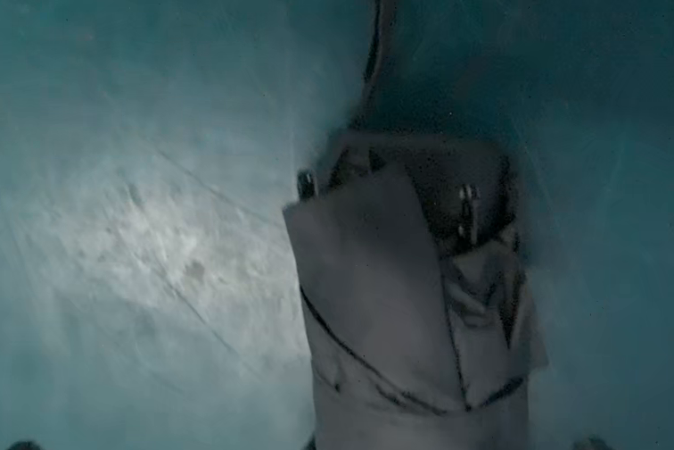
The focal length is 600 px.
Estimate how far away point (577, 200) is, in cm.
19.4
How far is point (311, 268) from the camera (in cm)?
16.1
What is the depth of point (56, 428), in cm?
24.0
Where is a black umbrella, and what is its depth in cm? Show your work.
Pixel: (412, 365)
Endpoints: (302, 309), (532, 305)
Size in pixels = √((532 - 302)² + (309 - 305)²) = 230 px
True size ≈ 6.1 cm
Distance from the camera = focal length × true size / size in pixels = 600 × 6.1 / 230 = 15.9 cm
